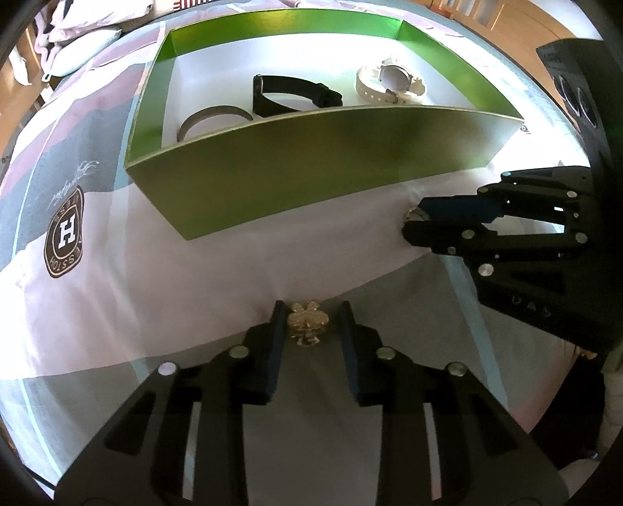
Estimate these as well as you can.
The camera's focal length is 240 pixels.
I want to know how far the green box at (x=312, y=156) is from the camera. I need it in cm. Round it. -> 10
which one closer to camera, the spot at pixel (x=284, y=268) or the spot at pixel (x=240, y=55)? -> spot at pixel (x=284, y=268)
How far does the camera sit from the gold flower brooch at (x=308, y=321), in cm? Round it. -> 11
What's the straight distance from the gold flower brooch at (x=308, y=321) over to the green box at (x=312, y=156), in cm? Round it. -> 8
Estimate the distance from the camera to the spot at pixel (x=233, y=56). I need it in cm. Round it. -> 19
